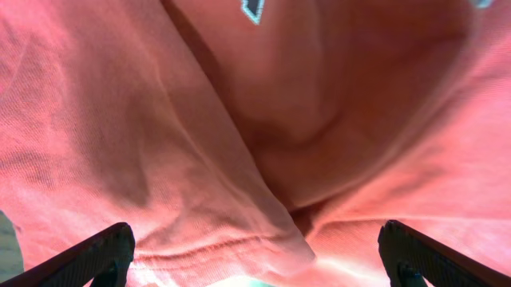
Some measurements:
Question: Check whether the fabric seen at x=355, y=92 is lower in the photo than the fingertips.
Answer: no

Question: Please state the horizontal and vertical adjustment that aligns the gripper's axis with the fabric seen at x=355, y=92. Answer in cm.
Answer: right 4.7cm; up 4.0cm

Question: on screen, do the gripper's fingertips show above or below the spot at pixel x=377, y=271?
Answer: above

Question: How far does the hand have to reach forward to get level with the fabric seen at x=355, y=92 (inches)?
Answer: about 2.0in

